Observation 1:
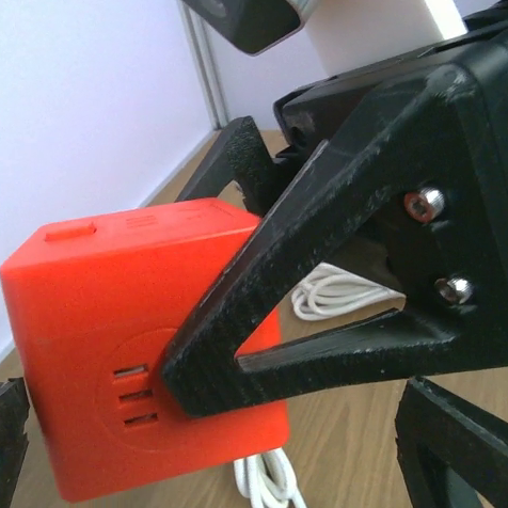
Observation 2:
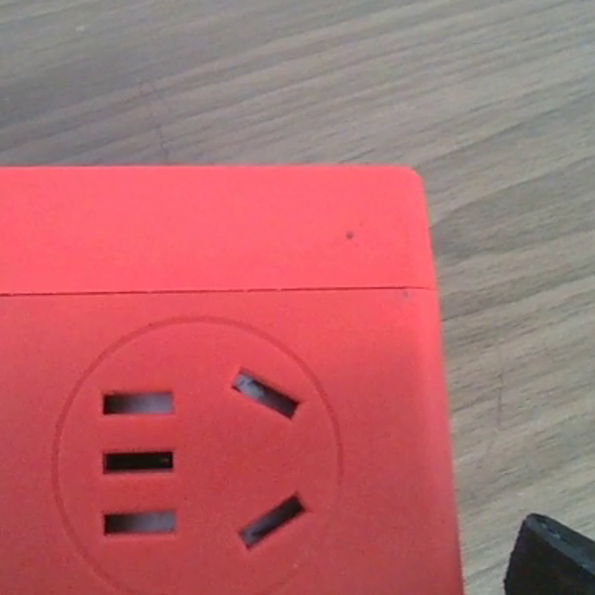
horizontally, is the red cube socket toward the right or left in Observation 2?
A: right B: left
B
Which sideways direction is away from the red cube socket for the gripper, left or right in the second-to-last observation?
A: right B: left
A
